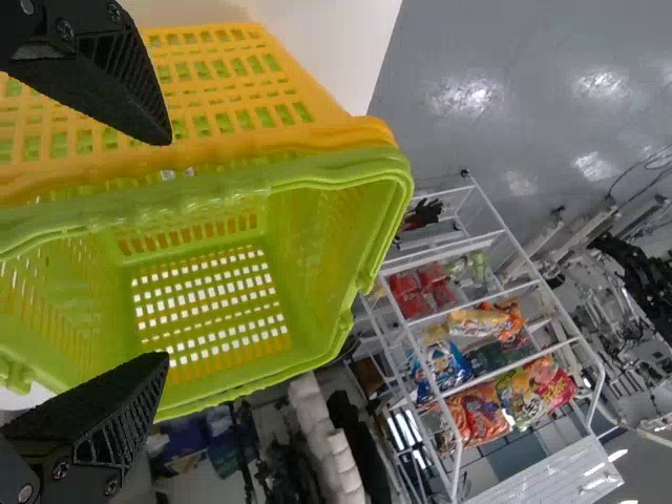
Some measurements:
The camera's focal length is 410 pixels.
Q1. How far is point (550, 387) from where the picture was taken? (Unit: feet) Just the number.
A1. 5.6

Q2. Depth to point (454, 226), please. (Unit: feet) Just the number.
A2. 8.2

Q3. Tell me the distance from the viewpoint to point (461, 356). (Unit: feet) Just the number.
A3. 5.5

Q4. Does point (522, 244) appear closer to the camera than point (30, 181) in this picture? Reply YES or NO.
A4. NO.

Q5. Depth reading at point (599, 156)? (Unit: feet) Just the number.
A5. 8.4

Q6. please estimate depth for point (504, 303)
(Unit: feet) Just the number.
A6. 6.0

